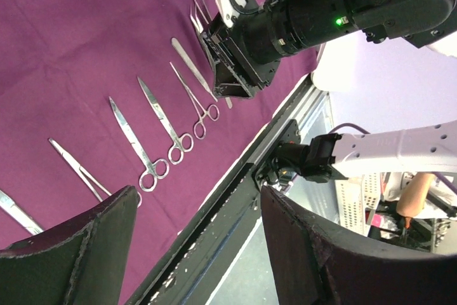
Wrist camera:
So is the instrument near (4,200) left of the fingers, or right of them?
left
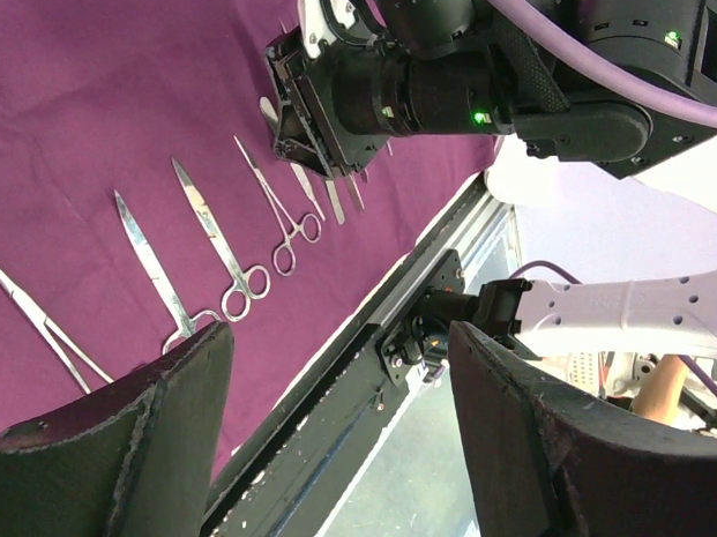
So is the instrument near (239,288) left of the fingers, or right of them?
left
